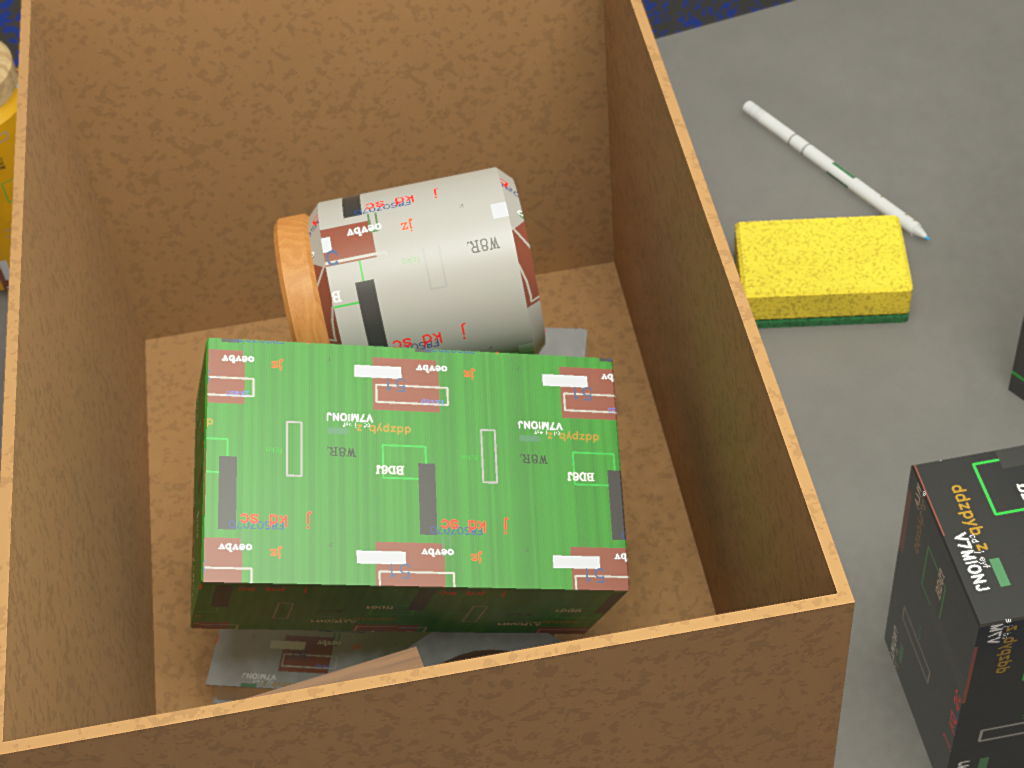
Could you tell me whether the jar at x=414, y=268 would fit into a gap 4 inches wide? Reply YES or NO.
YES
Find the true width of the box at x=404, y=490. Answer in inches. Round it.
5 inches
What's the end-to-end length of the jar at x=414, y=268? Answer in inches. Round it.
4 inches
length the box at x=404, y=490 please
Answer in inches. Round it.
7 inches
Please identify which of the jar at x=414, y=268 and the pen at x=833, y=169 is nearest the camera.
The jar
